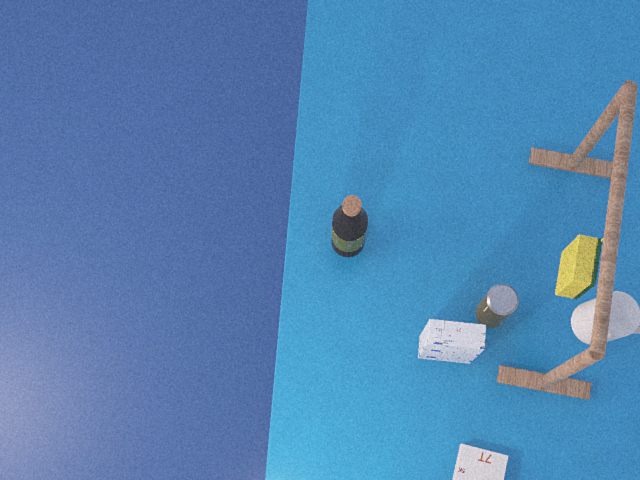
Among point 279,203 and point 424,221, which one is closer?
point 424,221

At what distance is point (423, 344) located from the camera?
170.4cm

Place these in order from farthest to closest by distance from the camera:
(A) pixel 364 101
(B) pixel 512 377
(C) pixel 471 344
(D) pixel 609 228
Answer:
(A) pixel 364 101 > (B) pixel 512 377 > (C) pixel 471 344 > (D) pixel 609 228

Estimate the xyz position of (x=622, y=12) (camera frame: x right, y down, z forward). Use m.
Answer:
(0.579, -0.435, 1.959)

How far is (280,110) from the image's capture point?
2.558 meters

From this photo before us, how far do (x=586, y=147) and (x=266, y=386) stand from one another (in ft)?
3.236

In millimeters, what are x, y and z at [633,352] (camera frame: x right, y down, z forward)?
(549, 197, 1792)

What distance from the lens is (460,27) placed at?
6.398 feet

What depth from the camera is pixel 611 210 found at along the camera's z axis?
4.849 feet

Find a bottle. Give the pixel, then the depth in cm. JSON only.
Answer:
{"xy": [349, 227], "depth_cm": 167.7}

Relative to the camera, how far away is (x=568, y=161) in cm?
186.9

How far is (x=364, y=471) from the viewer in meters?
1.740

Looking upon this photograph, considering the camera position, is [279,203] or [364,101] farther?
[279,203]

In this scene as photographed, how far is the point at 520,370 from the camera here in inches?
69.76

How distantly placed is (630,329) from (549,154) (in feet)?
1.587

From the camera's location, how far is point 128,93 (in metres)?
2.568

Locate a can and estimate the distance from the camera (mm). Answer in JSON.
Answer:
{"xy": [497, 305], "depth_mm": 1677}

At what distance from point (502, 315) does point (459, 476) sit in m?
0.282

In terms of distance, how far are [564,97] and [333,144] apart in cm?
44.2
